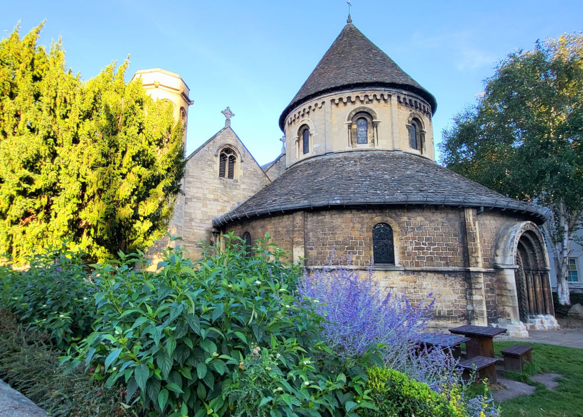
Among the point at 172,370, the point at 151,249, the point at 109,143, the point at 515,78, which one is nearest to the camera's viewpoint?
the point at 172,370

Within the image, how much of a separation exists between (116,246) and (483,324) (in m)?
11.3

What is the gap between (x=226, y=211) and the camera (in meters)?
16.9

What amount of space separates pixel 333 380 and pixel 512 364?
590 cm

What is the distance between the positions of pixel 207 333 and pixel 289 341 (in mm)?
687

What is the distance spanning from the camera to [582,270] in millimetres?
25031

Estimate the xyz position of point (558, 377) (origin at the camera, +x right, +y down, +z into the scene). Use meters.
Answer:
(5.41, 3.43, 6.68)

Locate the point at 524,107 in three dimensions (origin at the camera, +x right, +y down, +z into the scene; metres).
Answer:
(14.01, -6.07, 19.77)

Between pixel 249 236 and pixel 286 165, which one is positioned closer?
pixel 249 236

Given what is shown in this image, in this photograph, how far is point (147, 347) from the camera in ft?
9.22

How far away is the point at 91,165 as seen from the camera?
30.5 feet

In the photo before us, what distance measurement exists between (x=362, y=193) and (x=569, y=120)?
13.3 m

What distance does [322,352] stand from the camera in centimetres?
319

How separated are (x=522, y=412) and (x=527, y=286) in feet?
31.8

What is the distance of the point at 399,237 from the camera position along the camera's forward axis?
35.5 feet

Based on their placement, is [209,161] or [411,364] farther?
[209,161]

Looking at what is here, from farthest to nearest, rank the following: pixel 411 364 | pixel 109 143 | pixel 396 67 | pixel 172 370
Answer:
pixel 396 67, pixel 109 143, pixel 411 364, pixel 172 370

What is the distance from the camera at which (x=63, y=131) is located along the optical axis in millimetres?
9188

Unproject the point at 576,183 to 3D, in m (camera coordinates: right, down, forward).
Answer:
(13.98, -1.25, 16.17)

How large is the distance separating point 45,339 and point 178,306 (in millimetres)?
2969

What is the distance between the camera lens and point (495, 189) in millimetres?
21938

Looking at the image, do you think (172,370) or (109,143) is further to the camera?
(109,143)

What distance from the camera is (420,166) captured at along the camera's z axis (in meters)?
13.6
